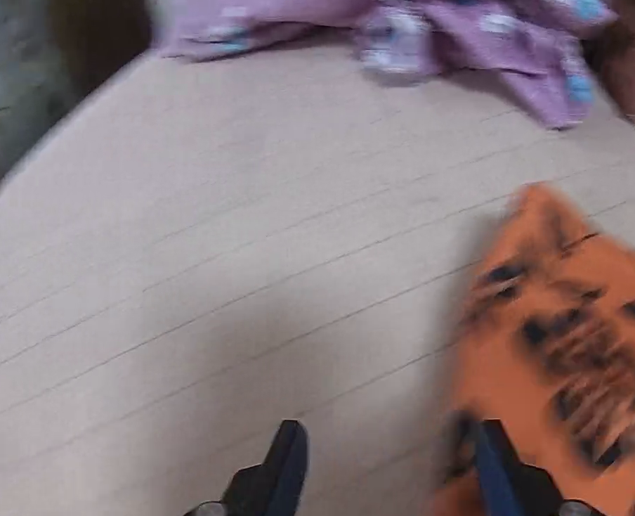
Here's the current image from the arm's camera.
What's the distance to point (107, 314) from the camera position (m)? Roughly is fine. roughly 0.22 meters
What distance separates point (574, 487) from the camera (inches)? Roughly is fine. roughly 4 inches
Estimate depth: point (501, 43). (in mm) roughly 275 millimeters
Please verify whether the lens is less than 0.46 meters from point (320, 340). yes
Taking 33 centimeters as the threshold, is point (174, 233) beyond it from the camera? no
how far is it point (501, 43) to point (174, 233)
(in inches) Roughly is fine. roughly 10 inches
